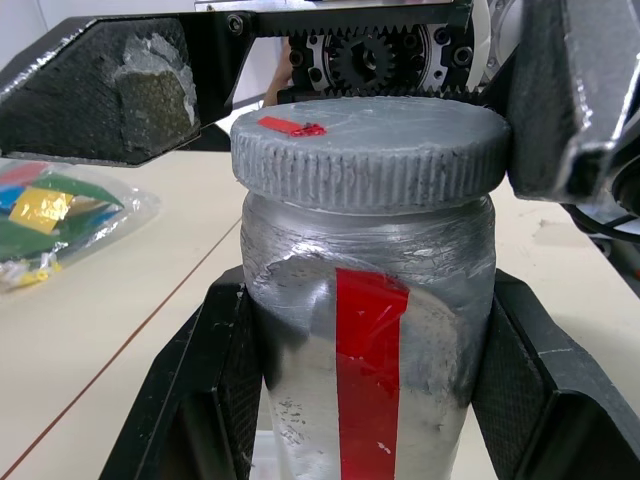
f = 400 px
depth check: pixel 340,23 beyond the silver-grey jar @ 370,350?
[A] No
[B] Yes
B
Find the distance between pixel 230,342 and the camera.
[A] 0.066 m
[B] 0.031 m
A
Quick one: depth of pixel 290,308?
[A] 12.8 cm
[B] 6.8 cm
B
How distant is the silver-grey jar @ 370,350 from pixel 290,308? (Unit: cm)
1.5 cm
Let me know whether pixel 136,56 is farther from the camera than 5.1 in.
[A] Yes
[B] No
B
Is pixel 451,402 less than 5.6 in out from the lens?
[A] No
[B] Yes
B
